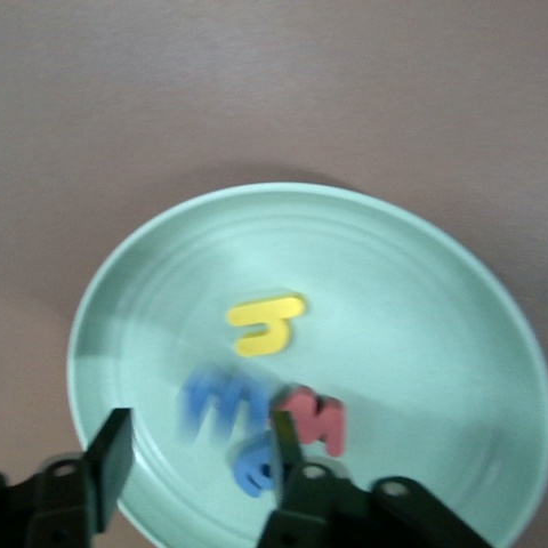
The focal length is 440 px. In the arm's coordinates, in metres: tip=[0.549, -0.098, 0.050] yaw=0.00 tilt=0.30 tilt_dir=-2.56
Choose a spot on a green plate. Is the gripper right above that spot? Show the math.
Green plate: at (453, 297)
Where the gripper would land: (231, 387)
Offset right in the image ≈ 0.090 m
Offset up in the image ≈ 0.051 m
Image right, in the arm's axes = (cos(yaw), sin(yaw)) = (cos(0.00), sin(0.00)) = (1.000, 0.000)
Image up, in the arm's axes = (-sin(yaw), cos(yaw)) = (0.000, 1.000)
Move = offset right · image right + offset up · image up = 0.090 · (1.000, 0.000) + 0.051 · (0.000, 1.000) = (0.090, 0.051) m
Target = tip + move = (0.549, -0.098) + (0.090, 0.051) = (0.639, -0.047) m
Length of the move = √(0.090² + 0.051²) = 0.103 m
Lined up (within 0.02 m)? 0.103 ≥ 0.02, so no
